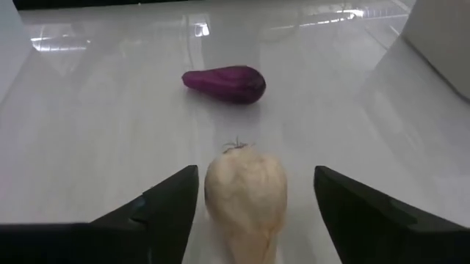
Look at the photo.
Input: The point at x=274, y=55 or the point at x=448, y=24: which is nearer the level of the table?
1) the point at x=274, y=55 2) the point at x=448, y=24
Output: 1) the point at x=274, y=55
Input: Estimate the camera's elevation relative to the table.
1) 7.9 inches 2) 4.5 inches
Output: 2) 4.5 inches
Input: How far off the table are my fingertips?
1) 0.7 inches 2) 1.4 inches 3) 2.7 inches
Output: 1) 0.7 inches
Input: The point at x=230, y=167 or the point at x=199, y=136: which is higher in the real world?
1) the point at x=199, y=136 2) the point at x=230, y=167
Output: 2) the point at x=230, y=167
